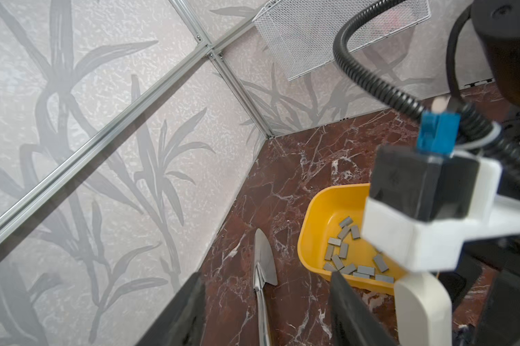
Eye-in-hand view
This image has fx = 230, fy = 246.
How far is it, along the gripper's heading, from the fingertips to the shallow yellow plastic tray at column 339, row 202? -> 0.325 metres
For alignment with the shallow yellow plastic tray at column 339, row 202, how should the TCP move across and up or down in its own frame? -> right: 0.157 metres, down: 0.213 metres
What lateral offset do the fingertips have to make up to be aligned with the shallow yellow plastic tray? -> right: 0.157 metres
